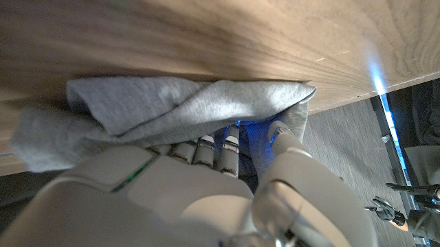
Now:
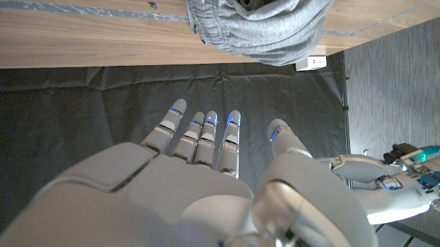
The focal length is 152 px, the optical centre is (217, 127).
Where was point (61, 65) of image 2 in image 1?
out of view
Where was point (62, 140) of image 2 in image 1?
out of view
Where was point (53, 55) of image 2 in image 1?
out of view
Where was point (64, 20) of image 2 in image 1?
out of view
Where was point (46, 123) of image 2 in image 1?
out of view
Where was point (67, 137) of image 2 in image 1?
out of view
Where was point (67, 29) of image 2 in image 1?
out of view
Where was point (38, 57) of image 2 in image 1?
out of view
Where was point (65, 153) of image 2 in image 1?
out of view
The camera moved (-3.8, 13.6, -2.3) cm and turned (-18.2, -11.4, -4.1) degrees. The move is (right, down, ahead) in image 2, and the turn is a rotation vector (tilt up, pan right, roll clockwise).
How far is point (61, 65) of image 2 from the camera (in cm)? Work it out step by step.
Match in image 1: out of view, so can't triangulate
Depth: about 39.0 cm
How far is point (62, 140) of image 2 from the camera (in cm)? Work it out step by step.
Match in image 1: out of view, so can't triangulate
Depth: about 42.4 cm
